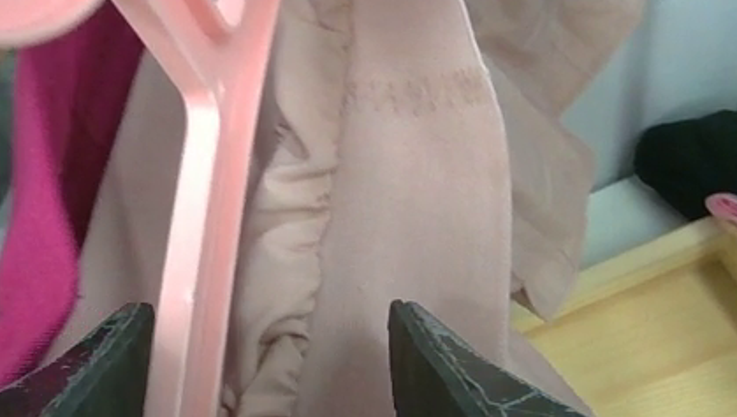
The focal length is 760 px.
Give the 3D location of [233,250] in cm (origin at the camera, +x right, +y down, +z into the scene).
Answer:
(-2.5, 0.8, 13.9)

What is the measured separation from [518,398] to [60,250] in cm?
8.2

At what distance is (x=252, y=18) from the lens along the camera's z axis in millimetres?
152

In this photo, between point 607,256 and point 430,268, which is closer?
point 430,268

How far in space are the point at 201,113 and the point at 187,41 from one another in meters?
0.015

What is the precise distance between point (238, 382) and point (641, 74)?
0.470 m

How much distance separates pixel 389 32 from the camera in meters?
0.173

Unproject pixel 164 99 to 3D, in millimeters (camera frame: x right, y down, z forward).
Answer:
(-44, -23, 160)

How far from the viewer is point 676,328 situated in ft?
1.862

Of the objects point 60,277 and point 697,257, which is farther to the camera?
point 697,257

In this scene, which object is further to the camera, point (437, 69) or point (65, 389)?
point (437, 69)

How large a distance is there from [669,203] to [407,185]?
49.9 cm

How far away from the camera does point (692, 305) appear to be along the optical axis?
22.58 inches

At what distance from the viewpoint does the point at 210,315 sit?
132 millimetres

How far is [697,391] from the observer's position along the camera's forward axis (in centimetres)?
54.3

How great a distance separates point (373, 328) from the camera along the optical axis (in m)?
0.158

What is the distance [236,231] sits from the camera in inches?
5.53

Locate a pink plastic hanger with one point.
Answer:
(204, 245)
